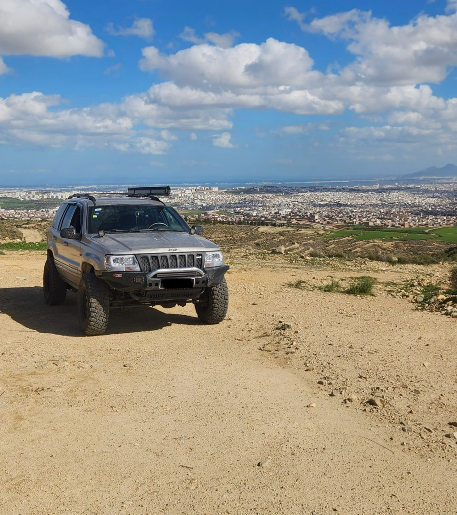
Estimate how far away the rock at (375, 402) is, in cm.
505.9
